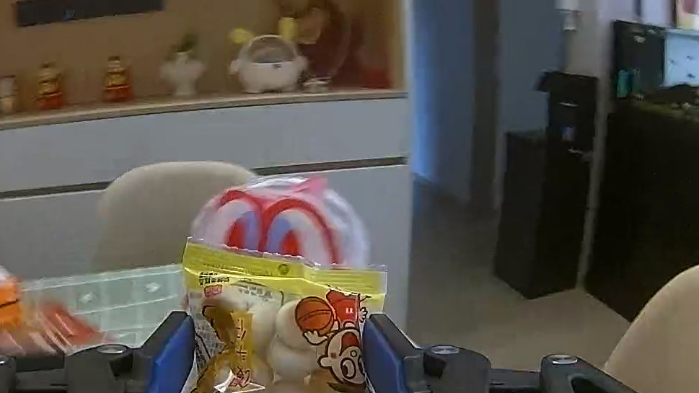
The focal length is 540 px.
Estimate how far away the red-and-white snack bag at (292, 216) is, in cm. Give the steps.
Real span ≈ 16.9 cm
Edges: (206, 202), (364, 228)
Span in the image = √((364 − 206)² + (228 − 202)²) = 160 px
Depth = focal length × real span / span in the image = 540 × 16.9 / 160 = 57.0 cm
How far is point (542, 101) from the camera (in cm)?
242.1
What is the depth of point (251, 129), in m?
1.482
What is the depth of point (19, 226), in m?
1.440
